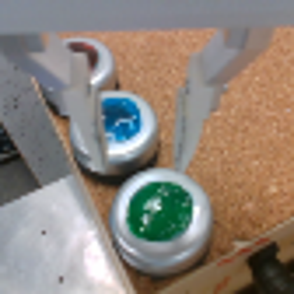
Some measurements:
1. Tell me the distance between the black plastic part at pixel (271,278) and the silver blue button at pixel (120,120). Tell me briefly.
approx 179 mm
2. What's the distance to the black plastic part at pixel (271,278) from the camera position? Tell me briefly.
305 mm.
